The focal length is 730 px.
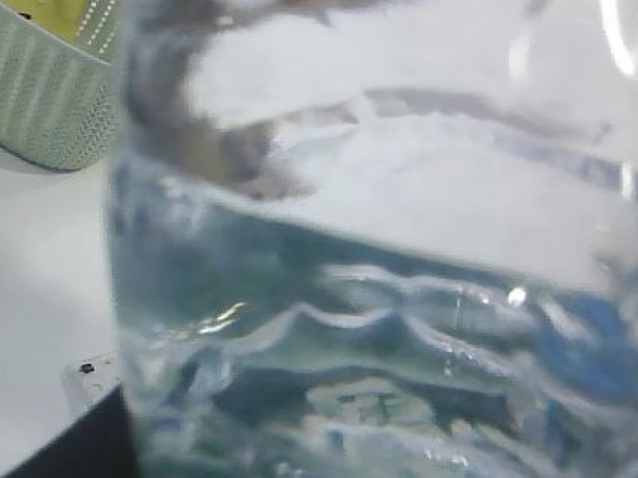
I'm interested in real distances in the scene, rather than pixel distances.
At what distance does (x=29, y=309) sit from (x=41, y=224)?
0.06m

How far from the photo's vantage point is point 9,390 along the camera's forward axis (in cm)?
33.9

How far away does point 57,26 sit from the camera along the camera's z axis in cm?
51.7

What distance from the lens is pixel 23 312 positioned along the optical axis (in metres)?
0.37

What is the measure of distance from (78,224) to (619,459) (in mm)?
384

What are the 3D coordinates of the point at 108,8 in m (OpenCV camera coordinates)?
(-0.150, -0.165, 0.523)

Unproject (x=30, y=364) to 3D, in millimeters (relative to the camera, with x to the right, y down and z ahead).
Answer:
(-132, 57, 352)

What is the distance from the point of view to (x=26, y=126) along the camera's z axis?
41.2 cm

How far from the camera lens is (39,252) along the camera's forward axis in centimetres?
39.7

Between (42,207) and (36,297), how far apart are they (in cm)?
6.3

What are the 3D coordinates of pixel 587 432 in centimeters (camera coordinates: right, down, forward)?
(3.1, 2.2, 8.6)

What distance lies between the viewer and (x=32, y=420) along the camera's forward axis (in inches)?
13.21

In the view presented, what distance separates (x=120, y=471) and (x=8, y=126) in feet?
1.25

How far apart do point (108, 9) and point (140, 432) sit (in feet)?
1.61

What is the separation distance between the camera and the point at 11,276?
0.38 m

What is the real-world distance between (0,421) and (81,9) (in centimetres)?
30.9

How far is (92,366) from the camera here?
366 millimetres

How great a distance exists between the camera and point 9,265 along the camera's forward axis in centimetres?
38.2
